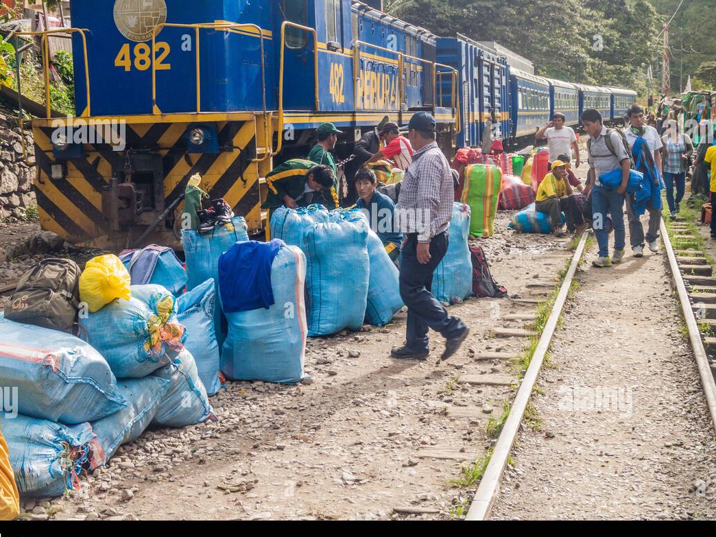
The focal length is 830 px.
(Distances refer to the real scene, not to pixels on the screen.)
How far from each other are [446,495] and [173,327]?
5.95ft

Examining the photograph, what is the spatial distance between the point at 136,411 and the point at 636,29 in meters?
51.7

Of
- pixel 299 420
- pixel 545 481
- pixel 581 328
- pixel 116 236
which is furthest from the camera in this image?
pixel 116 236

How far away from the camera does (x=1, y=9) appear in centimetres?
1638

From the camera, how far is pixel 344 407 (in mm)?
5400

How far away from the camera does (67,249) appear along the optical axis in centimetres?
1015

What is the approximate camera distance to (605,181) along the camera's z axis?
32.1ft

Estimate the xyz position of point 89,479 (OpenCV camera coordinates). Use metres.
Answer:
(-1.33, 1.05, 4.20)

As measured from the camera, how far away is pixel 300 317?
5732mm

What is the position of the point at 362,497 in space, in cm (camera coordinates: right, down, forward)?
(2, 112, 407)

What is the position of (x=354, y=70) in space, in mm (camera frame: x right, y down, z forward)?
(-41, -2651, 11107)

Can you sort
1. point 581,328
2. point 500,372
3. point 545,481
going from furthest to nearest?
point 581,328 → point 500,372 → point 545,481

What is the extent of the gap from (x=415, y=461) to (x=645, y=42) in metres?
51.9

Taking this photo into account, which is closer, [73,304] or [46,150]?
[73,304]

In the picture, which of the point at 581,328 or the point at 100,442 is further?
the point at 581,328

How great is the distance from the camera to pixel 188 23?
8993 millimetres

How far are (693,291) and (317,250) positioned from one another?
423 centimetres

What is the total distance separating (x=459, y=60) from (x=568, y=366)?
13001mm

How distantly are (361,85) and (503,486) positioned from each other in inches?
328

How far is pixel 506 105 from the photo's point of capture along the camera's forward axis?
24.4 meters

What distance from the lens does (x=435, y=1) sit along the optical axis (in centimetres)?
3340

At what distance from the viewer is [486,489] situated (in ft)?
12.8

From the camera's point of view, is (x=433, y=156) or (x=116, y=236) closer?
(x=433, y=156)
